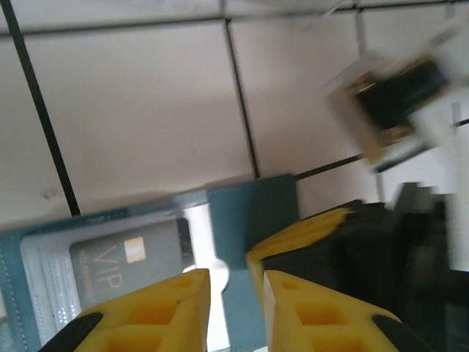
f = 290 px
If the next step is backing off from the grey card marked VIP, which way, right or left in the camera image, should the gripper head?
right

After spinning the image half a turn, is the grey card marked VIP on the left-hand side?
no

